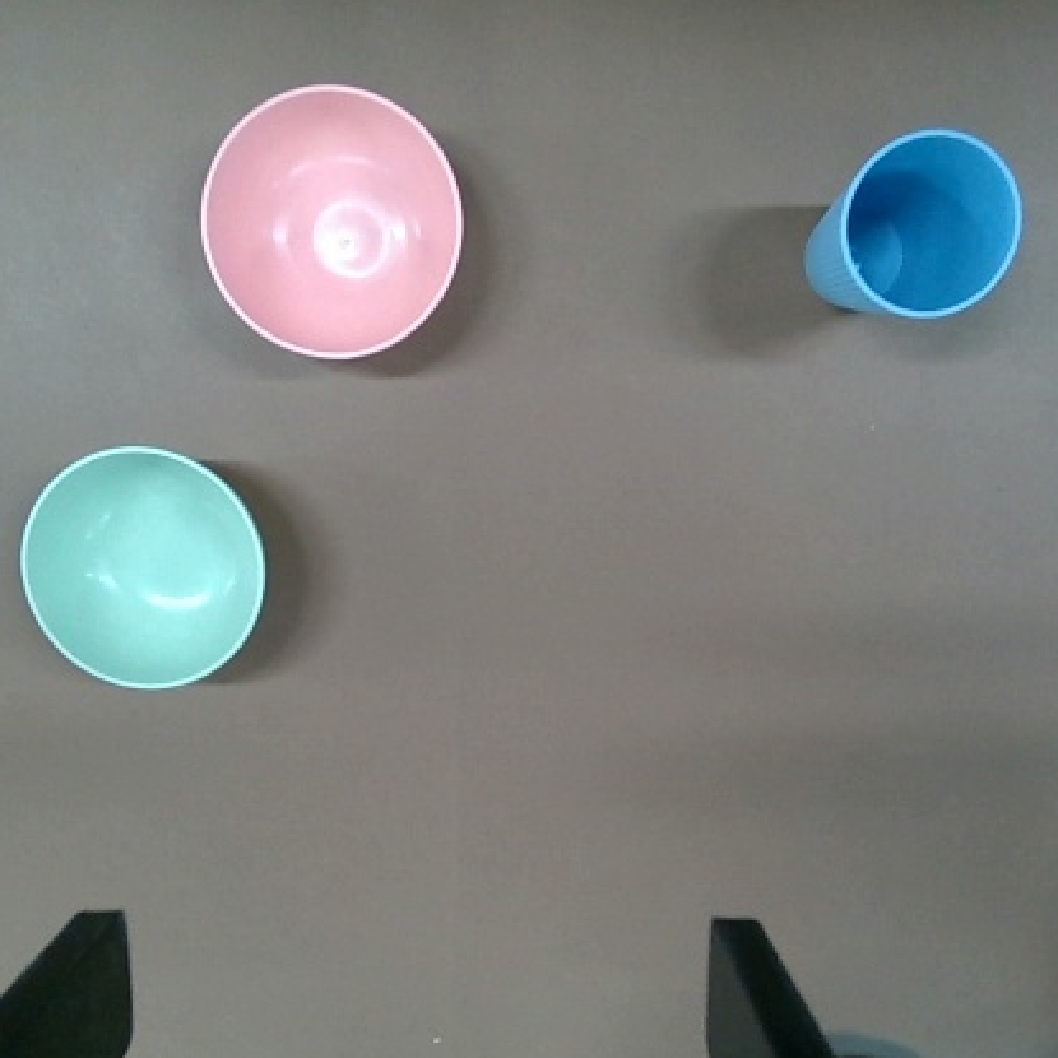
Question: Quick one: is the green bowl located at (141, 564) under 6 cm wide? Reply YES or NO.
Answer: NO

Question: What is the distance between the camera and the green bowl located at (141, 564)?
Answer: about 58.4 cm

